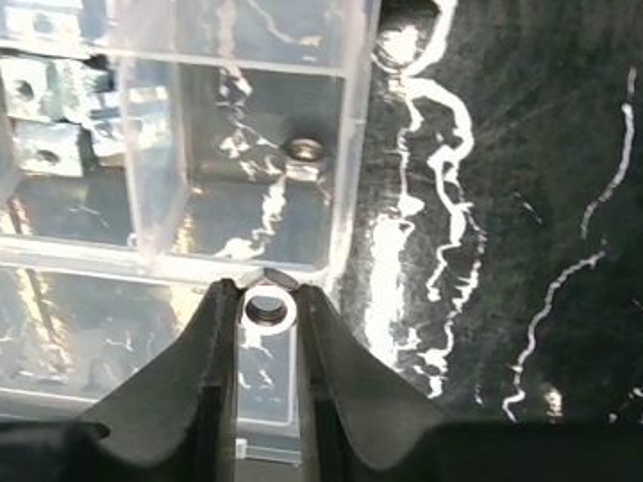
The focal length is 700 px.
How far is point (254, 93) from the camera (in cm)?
18.7
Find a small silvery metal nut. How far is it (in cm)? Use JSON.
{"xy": [49, 149], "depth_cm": 20.3}
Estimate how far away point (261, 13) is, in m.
0.165
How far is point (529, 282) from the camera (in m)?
0.218
